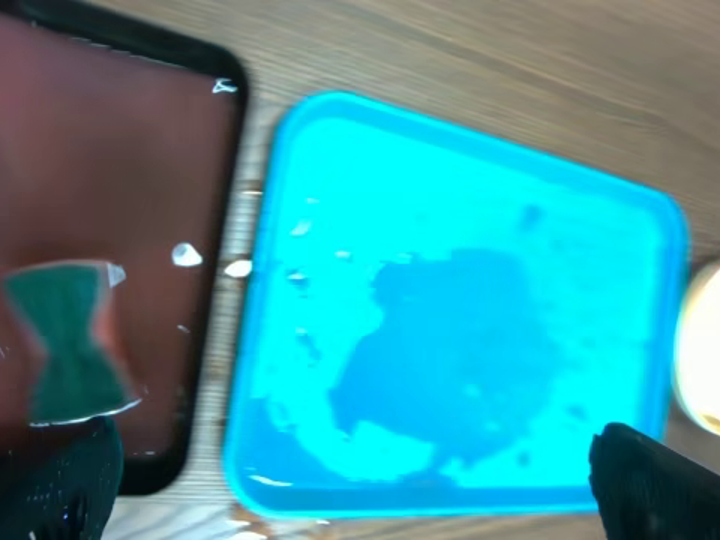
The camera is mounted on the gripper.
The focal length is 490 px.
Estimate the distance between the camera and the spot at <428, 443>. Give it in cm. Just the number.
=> 39.4
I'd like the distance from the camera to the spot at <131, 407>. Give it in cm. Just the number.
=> 31.0
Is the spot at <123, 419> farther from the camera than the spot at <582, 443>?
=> No.
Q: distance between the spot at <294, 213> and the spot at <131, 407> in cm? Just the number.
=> 16.7
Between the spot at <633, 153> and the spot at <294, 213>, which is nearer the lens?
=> spot at <294, 213>
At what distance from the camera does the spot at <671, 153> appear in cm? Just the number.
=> 49.3
